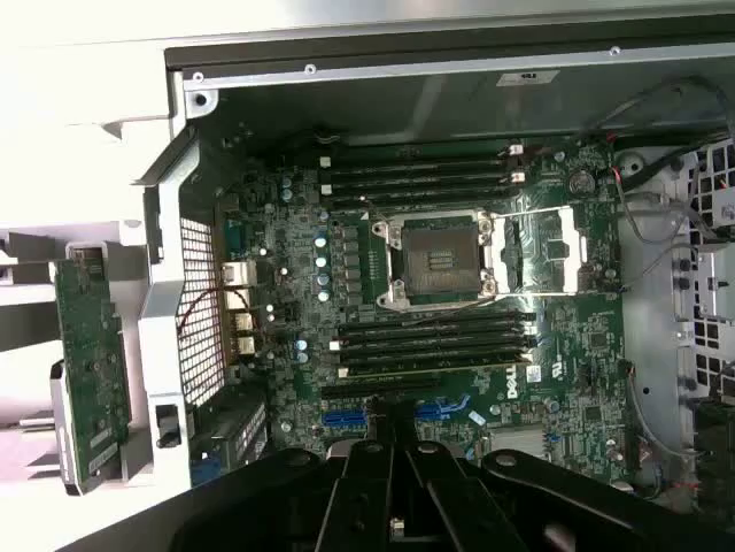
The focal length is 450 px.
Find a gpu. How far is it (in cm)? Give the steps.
Pixel: (90, 357)
Endpoints: (82, 249), (106, 477)
Size in pixels = √((106 - 82)² + (477 - 249)²) = 229 px
True size ≈ 16.7 cm
Distance = focal length · true size / size in pixels = 450 · 16.7 / 229 = 32.8 cm
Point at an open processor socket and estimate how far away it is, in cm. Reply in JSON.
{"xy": [436, 259], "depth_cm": 35.1}
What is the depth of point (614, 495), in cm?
8.8
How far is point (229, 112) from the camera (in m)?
0.247
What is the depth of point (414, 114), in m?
0.290
